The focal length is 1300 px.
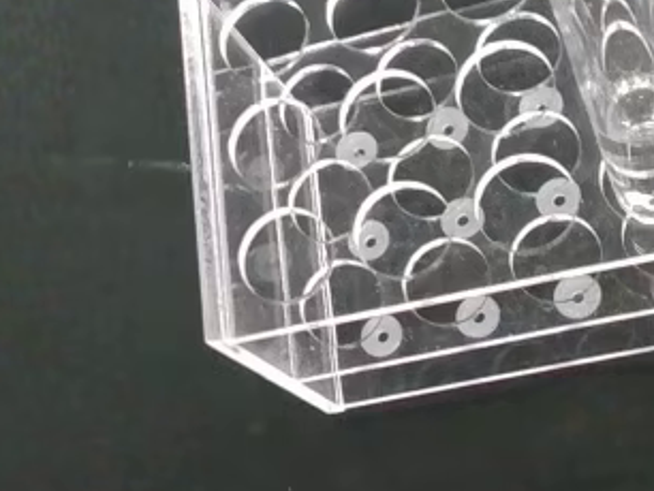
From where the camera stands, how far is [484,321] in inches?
12.19

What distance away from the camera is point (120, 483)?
1.085 ft

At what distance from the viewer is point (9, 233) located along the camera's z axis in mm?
364

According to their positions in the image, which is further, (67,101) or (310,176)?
(67,101)

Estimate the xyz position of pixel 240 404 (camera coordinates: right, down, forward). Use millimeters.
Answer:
(-22, 40, 326)

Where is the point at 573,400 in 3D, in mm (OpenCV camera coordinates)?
(57, 36, 300)

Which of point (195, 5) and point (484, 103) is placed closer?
point (195, 5)

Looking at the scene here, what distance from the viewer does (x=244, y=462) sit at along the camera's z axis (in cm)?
32.2

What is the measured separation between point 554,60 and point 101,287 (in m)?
0.133

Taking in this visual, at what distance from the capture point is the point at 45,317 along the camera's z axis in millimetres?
352

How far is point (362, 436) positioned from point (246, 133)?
0.081 metres

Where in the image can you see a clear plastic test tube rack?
(370, 338)

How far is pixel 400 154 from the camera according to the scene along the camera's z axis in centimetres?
32.7

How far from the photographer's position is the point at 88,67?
1.221 ft

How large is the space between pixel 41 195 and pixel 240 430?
0.092 meters

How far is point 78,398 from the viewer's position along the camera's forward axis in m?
0.342

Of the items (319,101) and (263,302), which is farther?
(319,101)

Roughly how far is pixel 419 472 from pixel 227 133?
0.309ft
